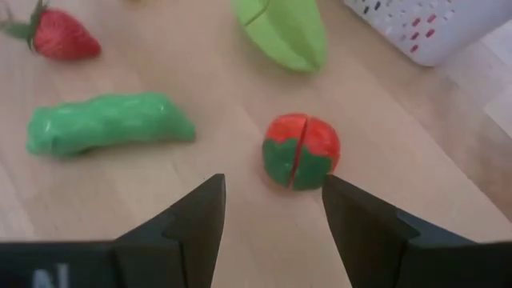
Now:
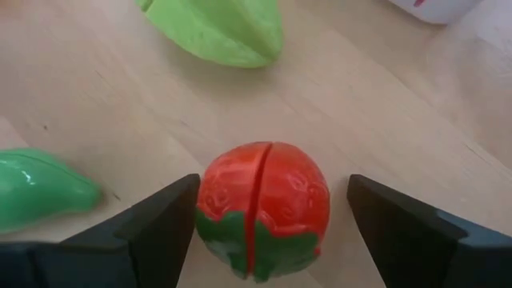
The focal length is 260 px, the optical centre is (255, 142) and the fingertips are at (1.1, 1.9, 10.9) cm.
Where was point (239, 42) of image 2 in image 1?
[298, 54]
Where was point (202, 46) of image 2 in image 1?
[277, 53]
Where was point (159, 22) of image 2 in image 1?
[253, 34]
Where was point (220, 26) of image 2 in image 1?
[289, 42]
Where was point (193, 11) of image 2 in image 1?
[275, 30]
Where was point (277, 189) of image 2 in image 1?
[315, 135]
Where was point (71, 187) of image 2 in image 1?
[182, 122]
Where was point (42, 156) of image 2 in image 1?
[166, 100]
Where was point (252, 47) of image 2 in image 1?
[305, 59]
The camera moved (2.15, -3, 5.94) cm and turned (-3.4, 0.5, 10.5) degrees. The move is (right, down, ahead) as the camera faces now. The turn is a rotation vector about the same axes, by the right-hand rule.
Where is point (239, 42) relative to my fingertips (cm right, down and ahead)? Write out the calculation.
Match in image 1: (298, 54)
Lens distortion: small
Corrected for the turn = (298, 54) rotated by (3.4, -0.5, -10.5) degrees = (278, 30)
Shift in x = 278 - 239 = 39 px
Pixels from centre = 278 - 255 = 23 px
Depth = (focal length * move right - pixels from centre * move ahead) / shift = (260 * 2.15 - 23 * 5.94) / 39 = (559 - 136.62) / 39 = 422.38 / 39 = 10.8 cm
Right of the camera = (x - centre x) * depth / focal length = (239 - 255) * 10.8 / 260 = -0.7 cm
Down from the camera = (y - centre y) * depth / focal length = (42 - 142) * 10.8 / 260 = -4.2 cm
From the fingertips = (right, down, depth) - fingertips = (-0.7, -4.2, 10.8) - (1.1, 1.9, 10.9) = (-1.8, -6.1, -0.1) cm
Is that point where the fingertips would close? no
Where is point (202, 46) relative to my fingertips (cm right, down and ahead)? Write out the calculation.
Match in image 1: (277, 53)
Lens distortion: small
Corrected for the turn = (277, 53) rotated by (3.4, -0.5, -10.5) degrees = (257, 33)
Shift in x = 257 - 202 = 55 px
Pixels from centre = 257 - 255 = 2 px
Depth = (focal length * move right - pixels from centre * move ahead) / shift = (260 * 2.15 - 2 * 5.94) / 55 = (559 - 11.88) / 55 = 547.12 / 55 = 9.9 cm
Right of the camera = (x - centre x) * depth / focal length = (202 - 255) * 9.9 / 260 = -2.0 cm
Down from the camera = (y - centre y) * depth / focal length = (46 - 142) * 9.9 / 260 = -3.7 cm
From the fingertips = (right, down, depth) - fingertips = (-2.0, -3.7, 9.9) - (1.1, 1.9, 10.9) = (-3.1, -5.6, -1.0) cm
Is that point where the fingertips would close? no
